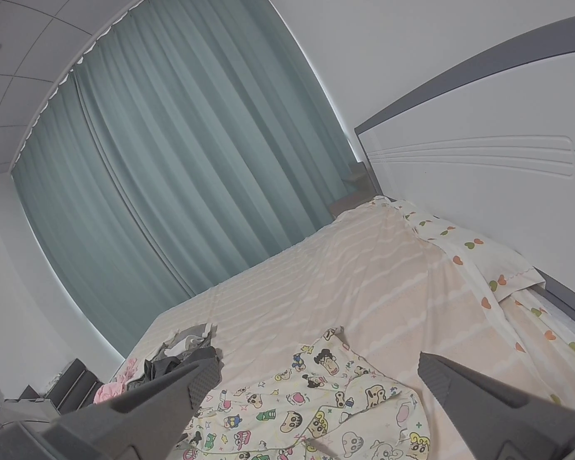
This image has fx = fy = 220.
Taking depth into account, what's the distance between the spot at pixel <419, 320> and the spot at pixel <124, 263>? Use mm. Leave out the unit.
2233
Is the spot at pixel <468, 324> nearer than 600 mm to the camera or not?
Yes
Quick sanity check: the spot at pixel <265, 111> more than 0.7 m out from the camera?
Yes
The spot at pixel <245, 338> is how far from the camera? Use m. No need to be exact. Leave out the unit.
0.70
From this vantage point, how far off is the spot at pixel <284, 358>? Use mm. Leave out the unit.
508
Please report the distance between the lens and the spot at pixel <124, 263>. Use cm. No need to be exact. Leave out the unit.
172
